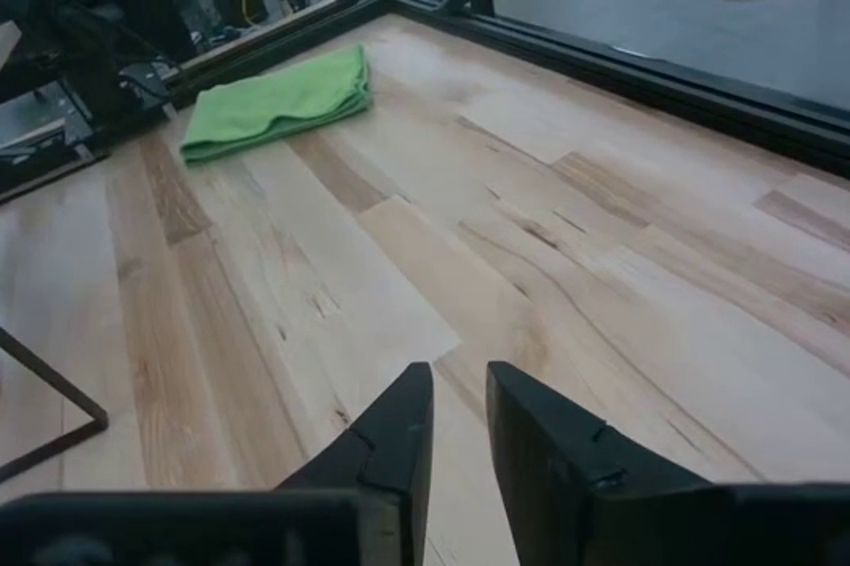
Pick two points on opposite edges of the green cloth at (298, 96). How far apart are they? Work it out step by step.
Real size ≈ 18.9 cm
Edge pixels: (187, 131), (366, 76)
Apparent size = √((366 − 187)² + (131 − 76)²) = 187 px
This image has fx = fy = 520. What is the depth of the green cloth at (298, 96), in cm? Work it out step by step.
Depth = focal length × real size / apparent size = 520 × 18.9 / 187 = 52.6 cm
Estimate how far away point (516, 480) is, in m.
0.08
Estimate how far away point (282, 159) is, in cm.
47.2
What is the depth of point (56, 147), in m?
0.58
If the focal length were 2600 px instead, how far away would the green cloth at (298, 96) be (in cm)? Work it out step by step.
Depth = focal length × real size / apparent size = 2600 × 18.9 / 187 = 262.8 cm
